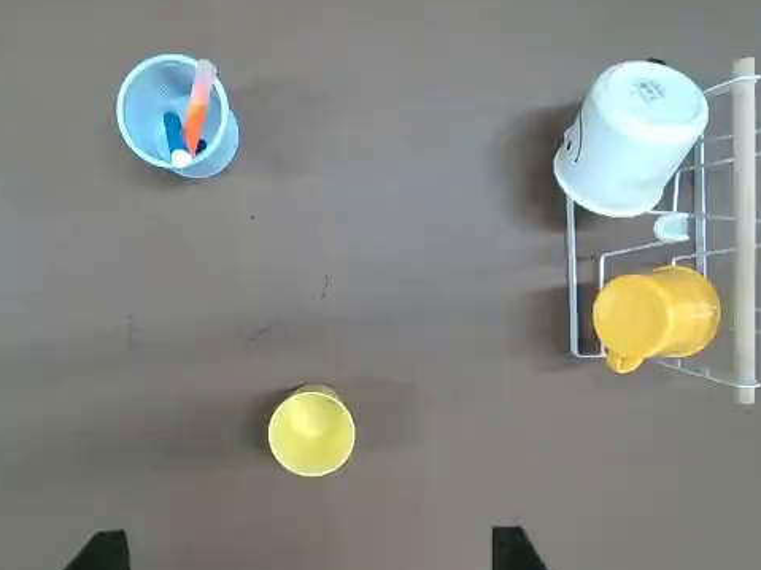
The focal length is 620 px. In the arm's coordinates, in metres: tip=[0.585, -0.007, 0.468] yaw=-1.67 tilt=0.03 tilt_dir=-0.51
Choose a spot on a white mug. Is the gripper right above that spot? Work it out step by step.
White mug: pixel (642, 115)
Going straight down, the gripper lands at: (337, 329)
Gap right in the image ≈ 0.226 m
Gap up in the image ≈ 0.171 m
Image right, in the arm's axes = (cos(yaw), sin(yaw)) = (cos(-1.67), sin(-1.67)) = (-0.099, -0.995)
Image up, in the arm's axes = (-sin(yaw), cos(yaw)) = (0.995, -0.099)
Move = gap right × image right + gap up × image up = 0.226 × (-0.099, -0.995) + 0.171 × (0.995, -0.099) = (0.148, -0.242) m
Goal = tip + move = (0.585, -0.007) + (0.148, -0.242) = (0.733, -0.249) m
Distance to move = √(0.148² + (-0.242)²) = 0.284 m
Lined up (within 0.02 m)? 0.284 ≥ 0.02, so no
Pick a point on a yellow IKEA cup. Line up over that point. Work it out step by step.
Yellow IKEA cup: pixel (663, 313)
Going straight down, the gripper lands at: (337, 329)
Gap right in the image ≈ 0.245 m
Gap up in the image ≈ 0.026 m
Image right, in the arm's axes = (cos(yaw), sin(yaw)) = (cos(-1.67), sin(-1.67)) = (-0.099, -0.995)
Image up, in the arm's axes = (-sin(yaw), cos(yaw)) = (0.995, -0.099)
Move = gap right × image right + gap up × image up = 0.245 × (-0.099, -0.995) + 0.026 × (0.995, -0.099) = (0.002, -0.246) m
Goal = tip + move = (0.585, -0.007) + (0.002, -0.246) = (0.587, -0.253) m
Distance to move = √(0.002² + (-0.246)²) = 0.246 m
Lined up before moving (within 0.02 m)? 0.246 ≥ 0.02, so no
